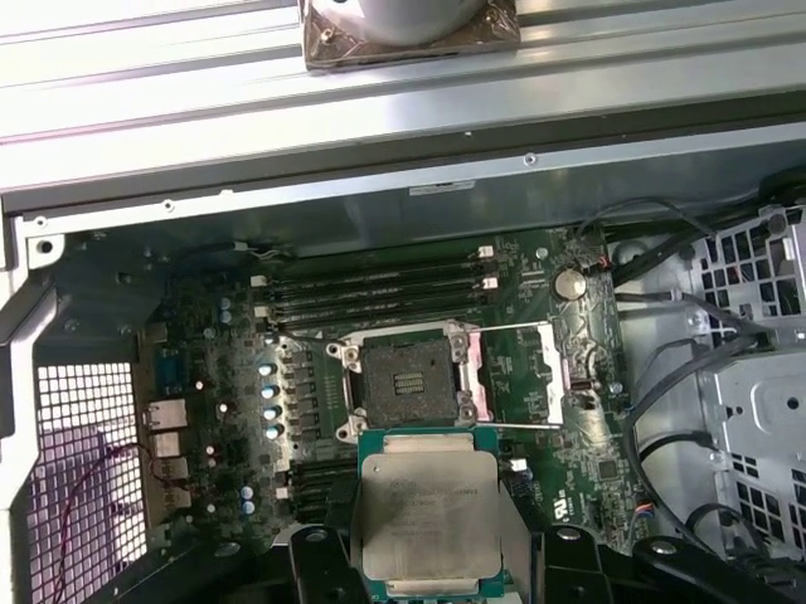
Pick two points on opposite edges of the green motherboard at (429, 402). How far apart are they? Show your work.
Actual size ≈ 29.8 cm
Edge pixels: (153, 427), (623, 385)
Apparent size = √((623 − 153)² + (427 − 385)²) = 472 px
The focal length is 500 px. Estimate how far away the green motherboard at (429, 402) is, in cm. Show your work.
Distance from the camera = focal length × actual size / apparent size = 500 × 29.8 / 472 = 31.6 cm
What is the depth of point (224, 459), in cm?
32.6
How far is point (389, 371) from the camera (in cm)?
32.8
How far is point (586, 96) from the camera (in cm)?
35.8
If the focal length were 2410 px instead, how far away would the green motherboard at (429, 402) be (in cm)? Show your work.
Distance from the camera = focal length × actual size / apparent size = 2410 × 29.8 / 472 = 152.2 cm
